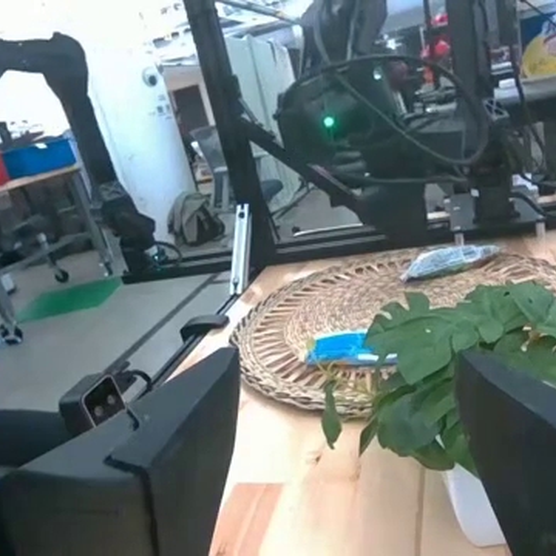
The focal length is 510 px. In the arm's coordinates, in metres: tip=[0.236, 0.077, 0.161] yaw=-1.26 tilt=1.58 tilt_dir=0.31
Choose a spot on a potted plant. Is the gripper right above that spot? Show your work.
Potted plant: pixel (510, 322)
Going straight down, the gripper lands: below the image
Gap right in the image ≈ 0.078 m
Gap up in the image ≈ 0.119 m
Image right, in the arm's axes = (cos(yaw), sin(yaw)) = (cos(-1.26), sin(-1.26)) = (0.306, -0.952)
Image up, in the arm's axes = (-sin(yaw), cos(yaw)) = (0.952, 0.306)
Move = gap right × image right + gap up × image up = 0.078 × (0.306, -0.952) + 0.119 × (0.952, 0.306) = (0.137, -0.038) m
Goal = tip + move = (0.236, 0.077) + (0.137, -0.038) = (0.373, 0.039) m
Length of the move = √(0.137² + (-0.038)²) = 0.142 m
Lined up (within 0.02 m)? 0.142 ≥ 0.02, so no
